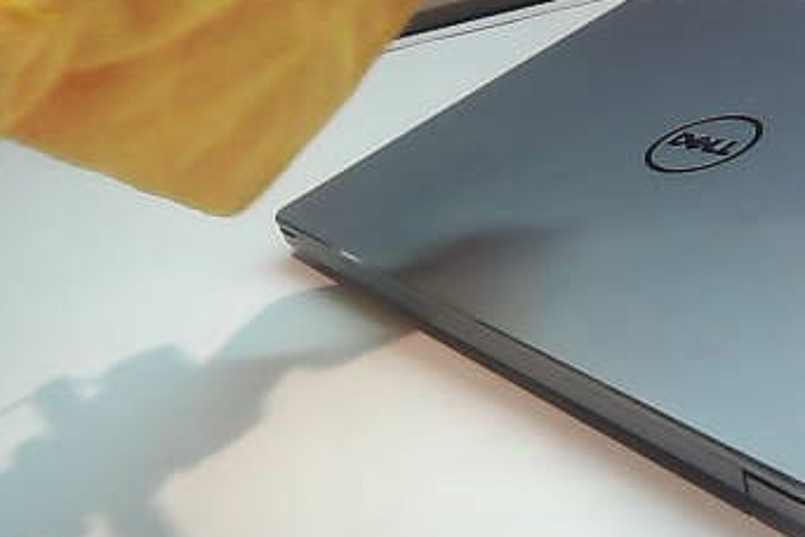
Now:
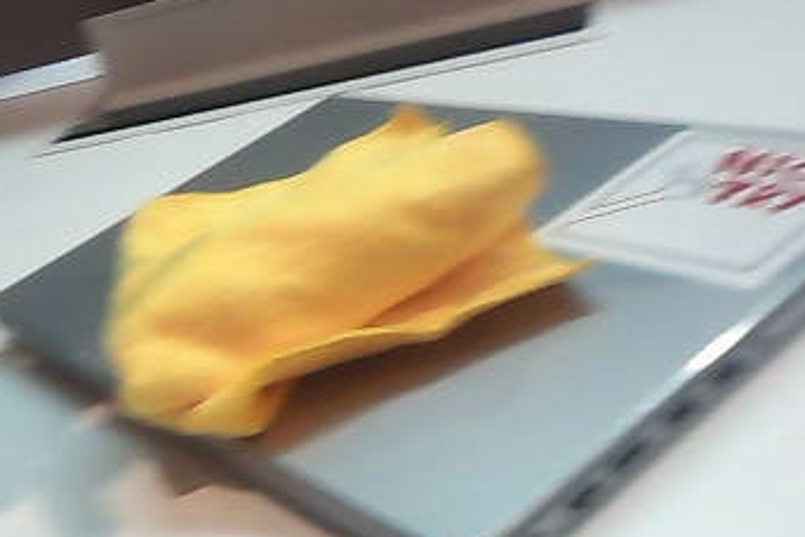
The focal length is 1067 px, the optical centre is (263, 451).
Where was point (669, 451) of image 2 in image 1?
out of view
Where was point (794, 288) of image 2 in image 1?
out of view
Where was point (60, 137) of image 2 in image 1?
hidden
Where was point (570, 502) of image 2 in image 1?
out of view
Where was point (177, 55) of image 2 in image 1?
out of view
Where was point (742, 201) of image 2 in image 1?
out of view
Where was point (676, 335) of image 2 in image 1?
out of view
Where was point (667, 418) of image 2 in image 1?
out of view
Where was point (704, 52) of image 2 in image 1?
out of view
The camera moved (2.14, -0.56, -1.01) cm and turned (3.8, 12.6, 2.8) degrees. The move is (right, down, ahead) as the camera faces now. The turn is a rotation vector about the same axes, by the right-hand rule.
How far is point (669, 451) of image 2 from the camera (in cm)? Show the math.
Same point in image 1: out of view, so can't triangulate
Depth ≈ 30.4 cm
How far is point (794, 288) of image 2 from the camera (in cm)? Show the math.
Same point in image 1: out of view, so can't triangulate
Depth ≈ 31.3 cm
